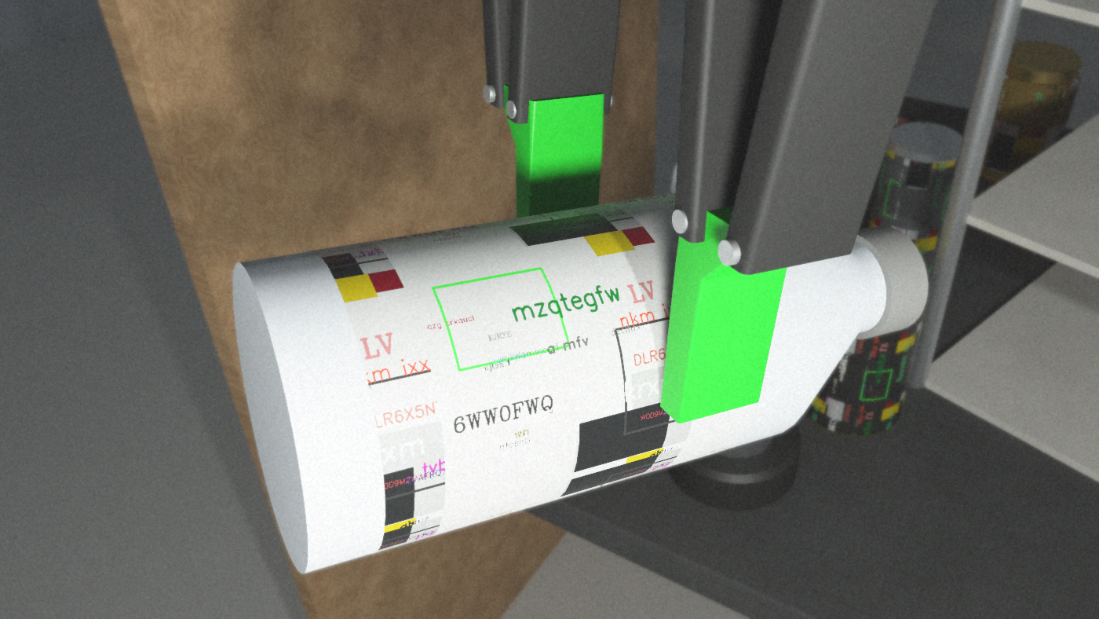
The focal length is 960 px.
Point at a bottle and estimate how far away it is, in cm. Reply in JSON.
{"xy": [509, 367], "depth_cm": 19.0}
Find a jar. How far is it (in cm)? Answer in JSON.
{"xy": [1031, 106], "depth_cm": 90.3}
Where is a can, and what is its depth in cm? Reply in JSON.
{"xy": [916, 184], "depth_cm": 79.1}
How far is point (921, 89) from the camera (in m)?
2.740
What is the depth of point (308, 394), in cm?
17.5
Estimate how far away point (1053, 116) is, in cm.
90.8
